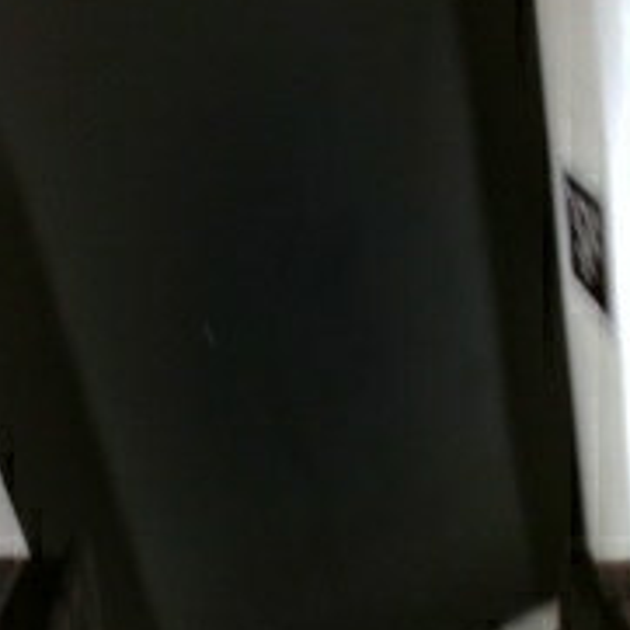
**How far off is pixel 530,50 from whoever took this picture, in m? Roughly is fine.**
About 0.16 metres

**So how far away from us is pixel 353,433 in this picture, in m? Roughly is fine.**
About 0.19 metres

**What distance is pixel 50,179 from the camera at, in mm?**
About 160 millimetres

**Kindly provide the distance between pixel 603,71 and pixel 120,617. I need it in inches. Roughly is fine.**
About 7 inches

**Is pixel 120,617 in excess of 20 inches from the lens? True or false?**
False

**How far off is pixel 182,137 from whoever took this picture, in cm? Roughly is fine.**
About 16 centimetres

